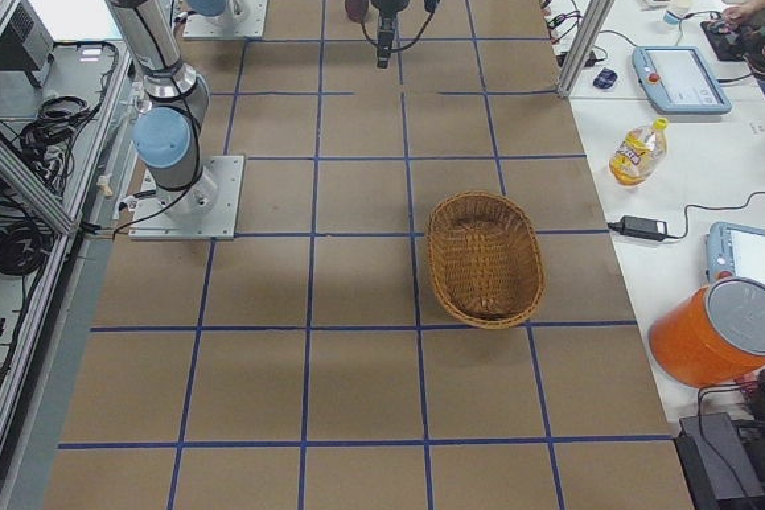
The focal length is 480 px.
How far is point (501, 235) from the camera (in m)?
1.153
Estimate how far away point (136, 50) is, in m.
0.981
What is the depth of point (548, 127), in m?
1.350
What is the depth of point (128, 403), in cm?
98.5
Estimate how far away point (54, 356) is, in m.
1.876
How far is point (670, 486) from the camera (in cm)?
90.0
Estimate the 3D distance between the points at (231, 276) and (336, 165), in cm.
40.6
